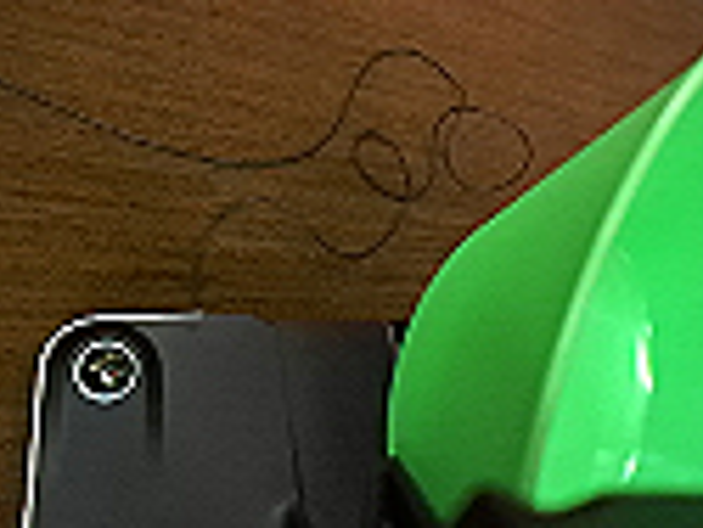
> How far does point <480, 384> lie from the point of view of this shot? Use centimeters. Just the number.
11.3
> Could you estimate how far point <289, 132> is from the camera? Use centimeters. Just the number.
99.6
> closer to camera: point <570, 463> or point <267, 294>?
point <570, 463>
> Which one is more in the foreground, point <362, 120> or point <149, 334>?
point <149, 334>
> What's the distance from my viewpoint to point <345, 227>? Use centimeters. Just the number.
98.8
